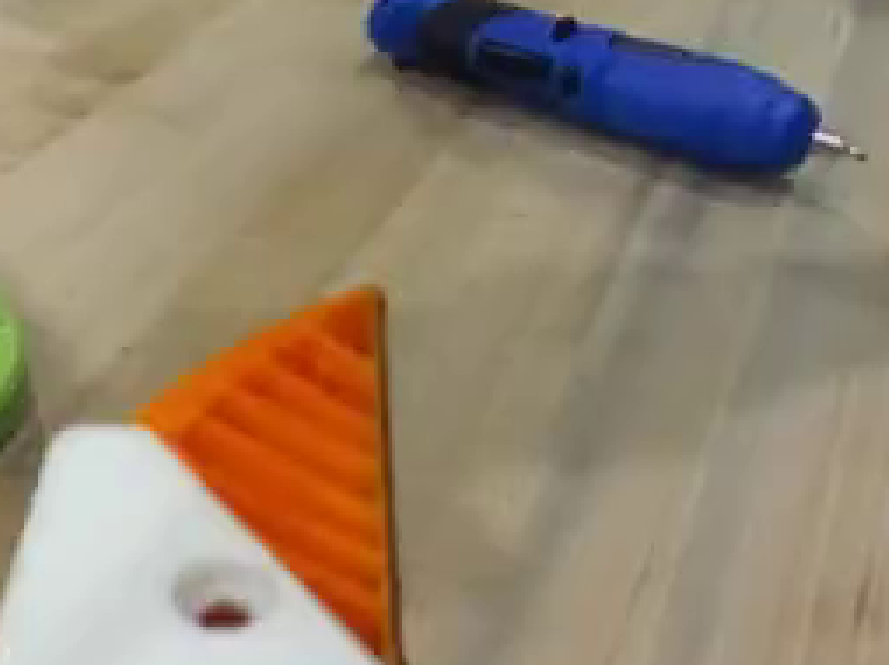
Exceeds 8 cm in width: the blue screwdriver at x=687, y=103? no
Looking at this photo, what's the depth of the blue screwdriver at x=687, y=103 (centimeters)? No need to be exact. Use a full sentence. Measured from the camera, the blue screwdriver at x=687, y=103 is 54 cm away.
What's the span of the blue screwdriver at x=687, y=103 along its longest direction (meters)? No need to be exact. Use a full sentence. The longest side of the blue screwdriver at x=687, y=103 is approximately 0.23 m.
